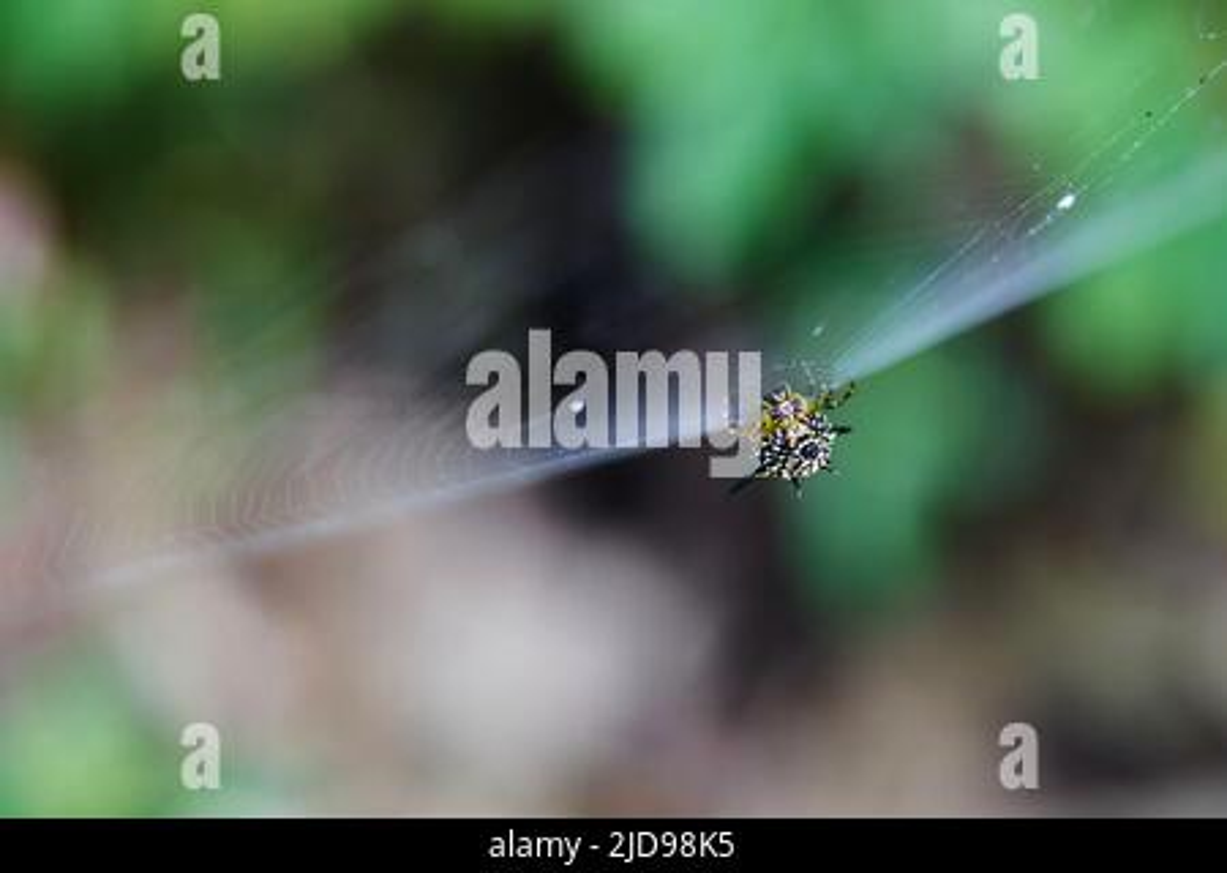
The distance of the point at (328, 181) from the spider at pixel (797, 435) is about 1.6 in.
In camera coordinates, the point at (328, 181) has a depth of 6.6 in.
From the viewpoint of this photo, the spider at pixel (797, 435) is 6.6 in away.
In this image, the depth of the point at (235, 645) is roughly 6.7 in.
